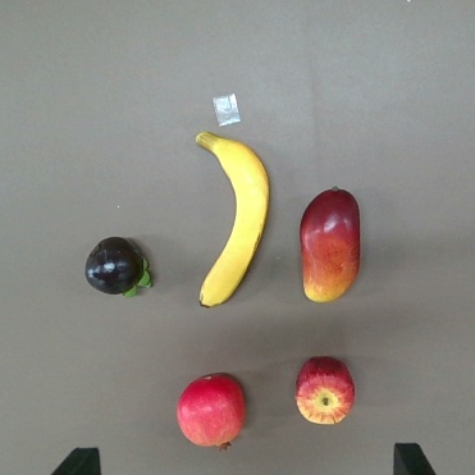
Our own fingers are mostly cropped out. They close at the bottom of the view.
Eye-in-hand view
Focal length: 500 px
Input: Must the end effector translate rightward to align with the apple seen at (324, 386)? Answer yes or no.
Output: Yes
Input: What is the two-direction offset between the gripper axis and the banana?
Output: 29 mm to the left; 134 mm up
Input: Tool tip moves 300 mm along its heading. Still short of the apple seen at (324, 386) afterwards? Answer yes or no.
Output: Yes
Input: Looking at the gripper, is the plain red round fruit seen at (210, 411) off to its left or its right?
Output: Left
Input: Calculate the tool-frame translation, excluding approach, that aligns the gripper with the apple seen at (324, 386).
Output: 56 mm to the right; 98 mm down
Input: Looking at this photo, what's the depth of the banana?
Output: About 521 mm
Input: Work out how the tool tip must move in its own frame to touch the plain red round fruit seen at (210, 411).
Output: 69 mm to the left; 127 mm down; 371 mm forward
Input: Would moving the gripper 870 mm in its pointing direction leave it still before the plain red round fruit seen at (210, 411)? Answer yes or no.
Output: No
